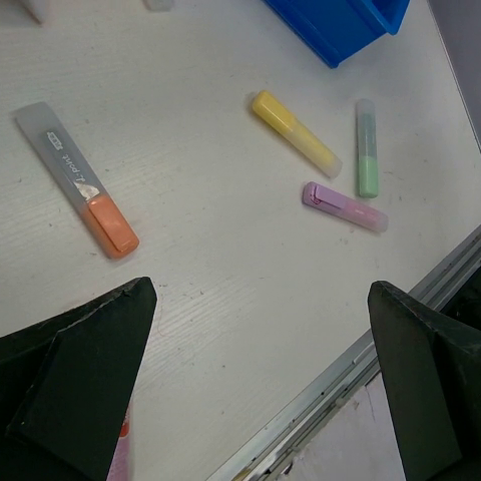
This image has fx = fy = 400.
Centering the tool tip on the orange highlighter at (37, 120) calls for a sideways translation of 0.158 m left.
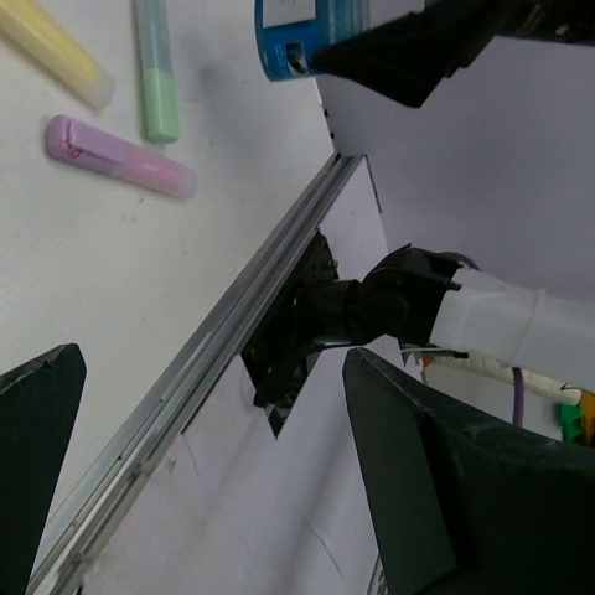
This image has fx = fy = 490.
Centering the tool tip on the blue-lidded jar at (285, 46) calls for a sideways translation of 0.042 m right.
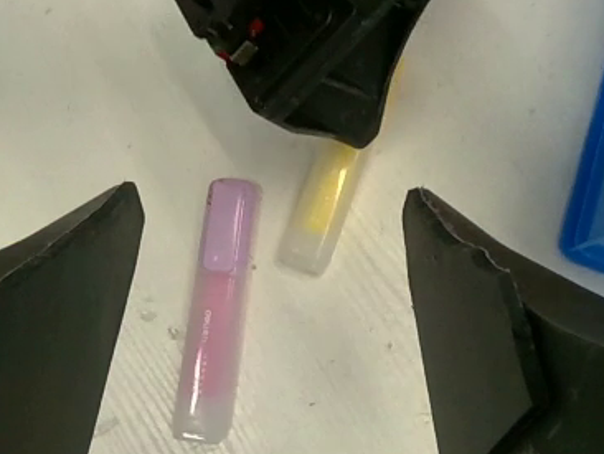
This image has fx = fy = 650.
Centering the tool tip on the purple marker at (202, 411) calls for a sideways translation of 0.036 m left.
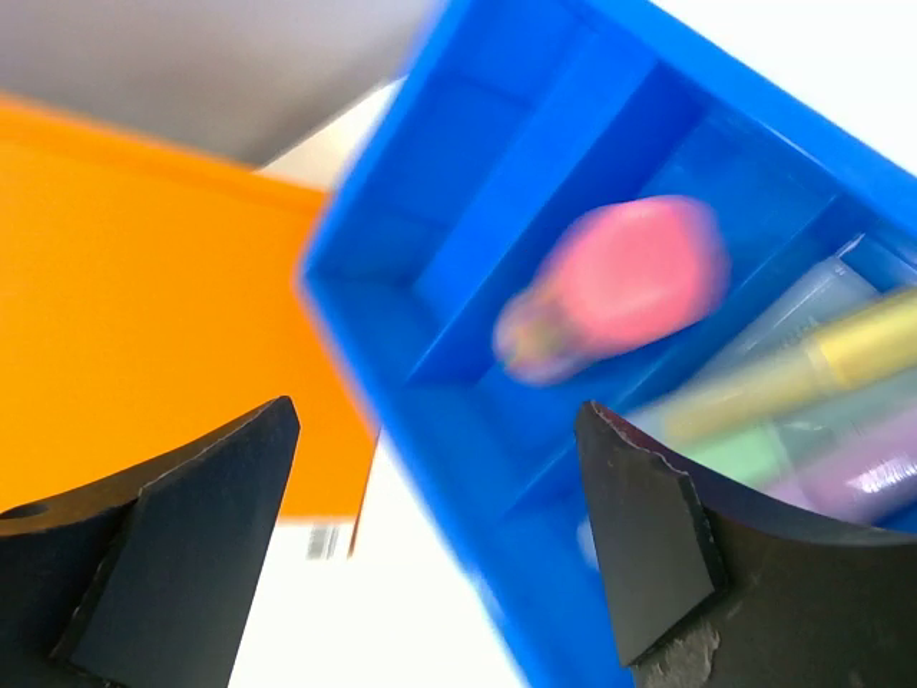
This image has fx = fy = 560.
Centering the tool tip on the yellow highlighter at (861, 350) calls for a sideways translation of 0.154 m right.
